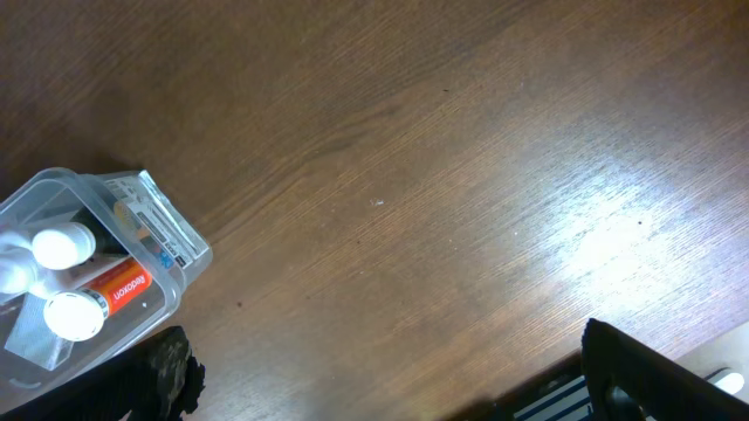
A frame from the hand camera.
With respect to the fingers, the white cap seen at (63, 244) is located on the left.
